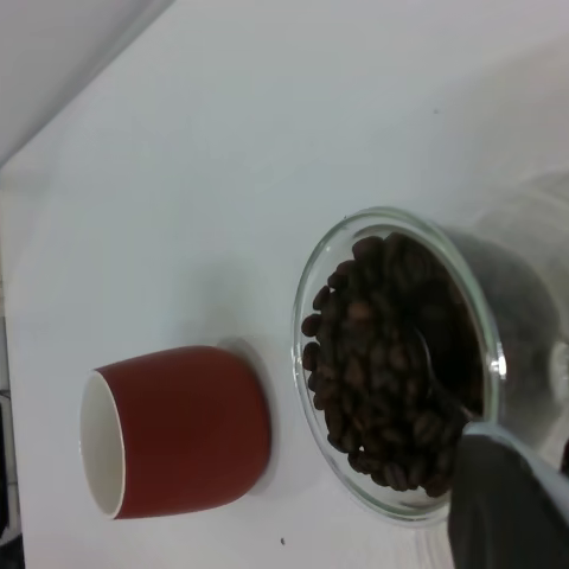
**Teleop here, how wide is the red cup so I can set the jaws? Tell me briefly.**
A gripper closing on the red cup needs an opening of about 11.1 cm.

